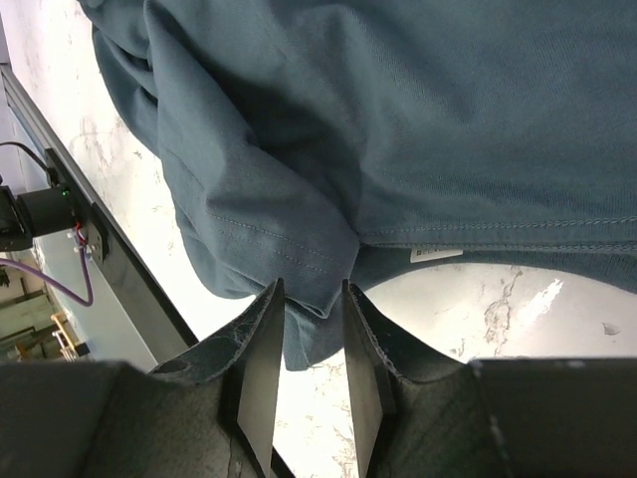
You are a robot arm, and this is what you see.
<question>What's the distance to the shirt near 398,119 from the camera position, in millimeters? Roughly is fine.</question>
<answer>Depth: 148 mm.</answer>
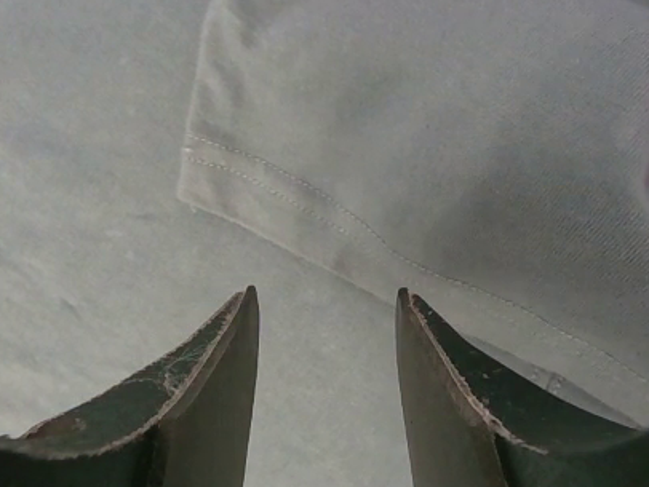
<question>What's the distance to the cloth near 326,294 from the camera position, in millimeters? Roughly is fine.</question>
<answer>Depth: 186 mm.</answer>
